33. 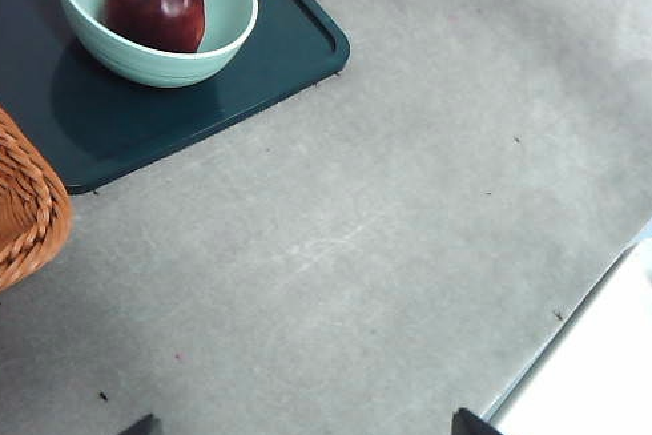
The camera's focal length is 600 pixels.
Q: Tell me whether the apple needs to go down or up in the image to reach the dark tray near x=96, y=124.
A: Down
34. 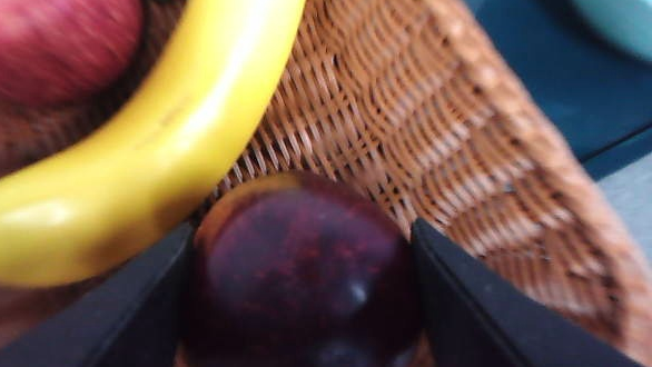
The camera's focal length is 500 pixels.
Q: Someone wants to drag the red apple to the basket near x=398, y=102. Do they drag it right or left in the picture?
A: Right
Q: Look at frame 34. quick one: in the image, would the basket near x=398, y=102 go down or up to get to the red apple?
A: Up
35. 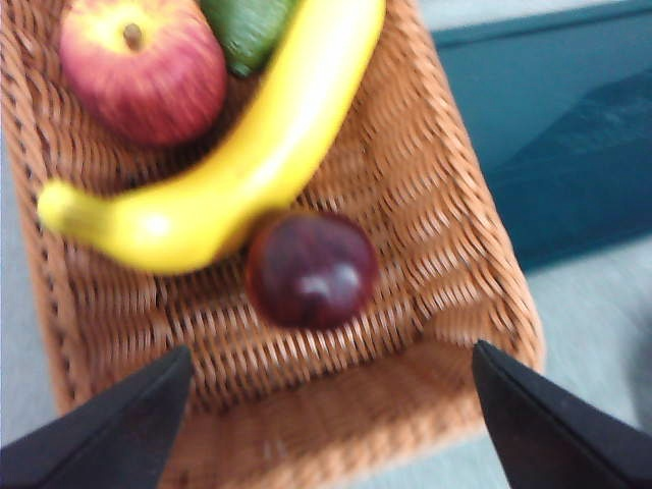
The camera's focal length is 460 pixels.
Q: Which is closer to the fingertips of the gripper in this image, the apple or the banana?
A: The banana
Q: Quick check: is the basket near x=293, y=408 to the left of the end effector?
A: Yes
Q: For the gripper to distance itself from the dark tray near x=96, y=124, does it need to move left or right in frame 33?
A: Right
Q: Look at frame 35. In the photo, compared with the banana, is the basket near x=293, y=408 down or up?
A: Down
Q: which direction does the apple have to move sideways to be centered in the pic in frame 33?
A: Right
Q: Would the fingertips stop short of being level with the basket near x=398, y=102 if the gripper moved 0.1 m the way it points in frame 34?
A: No
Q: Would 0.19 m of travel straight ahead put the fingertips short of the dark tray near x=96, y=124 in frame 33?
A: Yes
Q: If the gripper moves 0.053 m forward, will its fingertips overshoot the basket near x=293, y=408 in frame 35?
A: No
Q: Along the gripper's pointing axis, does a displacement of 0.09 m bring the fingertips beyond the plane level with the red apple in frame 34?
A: Yes
